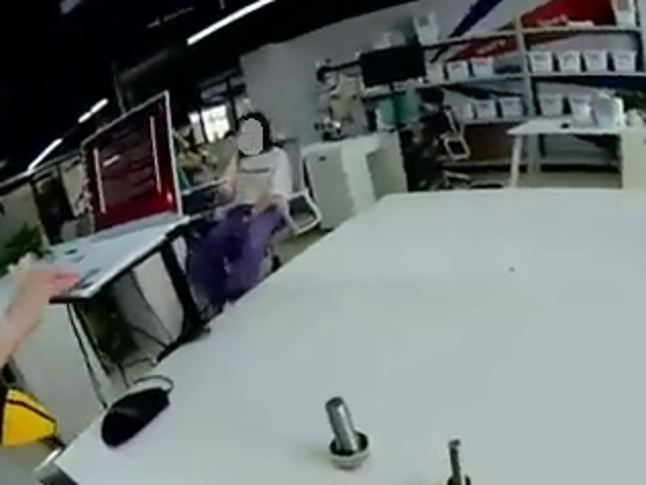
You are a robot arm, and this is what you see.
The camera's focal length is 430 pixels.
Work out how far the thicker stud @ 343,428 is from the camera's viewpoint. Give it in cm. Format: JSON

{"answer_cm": 34.4}

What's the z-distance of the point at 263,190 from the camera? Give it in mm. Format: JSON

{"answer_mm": 2745}

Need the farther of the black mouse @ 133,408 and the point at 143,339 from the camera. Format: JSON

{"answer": "point at 143,339"}

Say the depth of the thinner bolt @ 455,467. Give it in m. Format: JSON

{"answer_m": 0.289}

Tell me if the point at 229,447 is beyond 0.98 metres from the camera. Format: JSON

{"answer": false}

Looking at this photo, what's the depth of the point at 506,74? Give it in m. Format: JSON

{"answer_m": 5.229}

